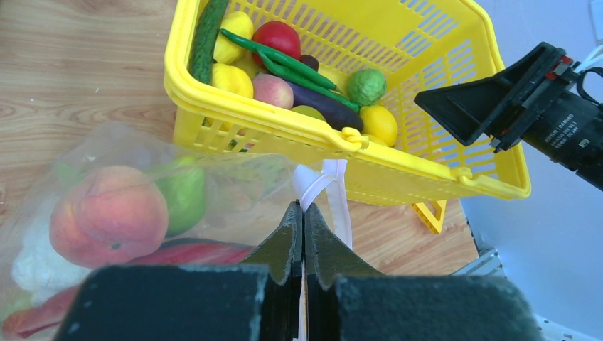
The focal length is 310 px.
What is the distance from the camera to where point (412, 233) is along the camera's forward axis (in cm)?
60.8

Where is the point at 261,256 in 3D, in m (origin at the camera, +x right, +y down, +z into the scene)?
(-0.013, 0.023, 0.085)

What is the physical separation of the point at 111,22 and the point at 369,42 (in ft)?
1.304

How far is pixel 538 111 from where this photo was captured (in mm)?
268

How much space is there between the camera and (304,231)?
0.363 ft

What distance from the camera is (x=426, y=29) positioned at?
0.514 m

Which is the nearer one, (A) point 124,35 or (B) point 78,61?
(B) point 78,61

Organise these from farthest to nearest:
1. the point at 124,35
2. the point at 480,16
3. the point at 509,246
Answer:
the point at 509,246
the point at 480,16
the point at 124,35

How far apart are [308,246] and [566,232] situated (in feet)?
2.497

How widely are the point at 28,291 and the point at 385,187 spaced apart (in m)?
0.380

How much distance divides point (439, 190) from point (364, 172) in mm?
113

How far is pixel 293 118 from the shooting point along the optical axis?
225 mm

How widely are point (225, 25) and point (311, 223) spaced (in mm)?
413

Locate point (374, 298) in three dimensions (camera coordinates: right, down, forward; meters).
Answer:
(0.007, 0.013, 0.032)

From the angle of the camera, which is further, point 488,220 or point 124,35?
point 488,220

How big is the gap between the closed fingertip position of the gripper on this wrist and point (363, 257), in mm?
412

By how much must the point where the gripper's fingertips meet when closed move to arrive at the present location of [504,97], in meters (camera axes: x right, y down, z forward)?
(0.171, -0.082, 0.111)

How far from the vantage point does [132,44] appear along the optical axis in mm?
422

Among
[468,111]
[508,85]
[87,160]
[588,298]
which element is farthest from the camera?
[588,298]

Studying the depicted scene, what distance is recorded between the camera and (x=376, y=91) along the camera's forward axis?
56.7cm

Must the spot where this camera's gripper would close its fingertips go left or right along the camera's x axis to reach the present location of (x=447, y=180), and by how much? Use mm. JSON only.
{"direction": "right", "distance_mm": 150}

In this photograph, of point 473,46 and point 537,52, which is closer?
point 537,52

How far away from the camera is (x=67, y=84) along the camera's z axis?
0.368m

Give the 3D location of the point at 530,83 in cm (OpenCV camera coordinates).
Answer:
(18.5, -7.4, 25.1)

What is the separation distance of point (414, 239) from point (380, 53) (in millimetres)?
362

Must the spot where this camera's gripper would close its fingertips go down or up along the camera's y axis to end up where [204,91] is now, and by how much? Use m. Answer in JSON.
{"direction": "up", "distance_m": 0.070}

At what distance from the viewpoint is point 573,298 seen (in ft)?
2.090
